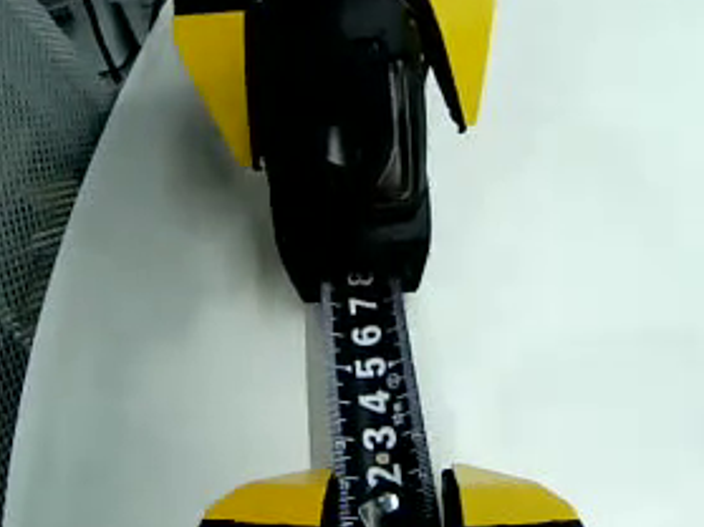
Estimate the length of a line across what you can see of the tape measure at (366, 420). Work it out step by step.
True size ≈ 2.2 cm
Opposite edges: (332, 423), (423, 416)
Size in the image = √((423 − 332)² + (423 − 416)²) = 91 px
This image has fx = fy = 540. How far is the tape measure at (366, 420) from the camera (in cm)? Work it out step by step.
Depth = focal length × true size / size in the image = 540 × 2.2 / 91 = 13.1 cm
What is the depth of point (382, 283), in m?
0.152
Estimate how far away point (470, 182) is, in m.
0.199
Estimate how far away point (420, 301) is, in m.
0.167
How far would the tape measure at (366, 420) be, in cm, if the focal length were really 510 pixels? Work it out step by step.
Depth = focal length × true size / size in the image = 510 × 2.2 / 91 = 12.3 cm
